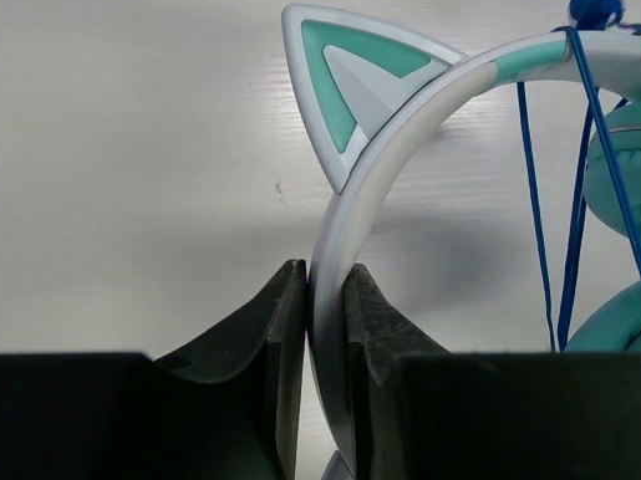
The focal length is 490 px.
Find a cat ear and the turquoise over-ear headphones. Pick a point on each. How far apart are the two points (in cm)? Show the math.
Cat ear: pixel (356, 65), depth ≈ 11.7 cm
Turquoise over-ear headphones: pixel (375, 83), depth ≈ 11.7 cm
Gap across the image ≈ 0.6 cm
Depth gap = 11.7 - 11.7 = 0.0 cm
Total distance = sqrt(gap across the image^2 + depth gap^2) = sqrt(0.6^2 + 0.0^2) = 0.6 cm
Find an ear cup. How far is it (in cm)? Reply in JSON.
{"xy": [630, 121], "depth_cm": 14.3}
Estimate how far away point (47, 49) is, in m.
0.250
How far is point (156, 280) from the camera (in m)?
0.253
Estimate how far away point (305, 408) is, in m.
0.264
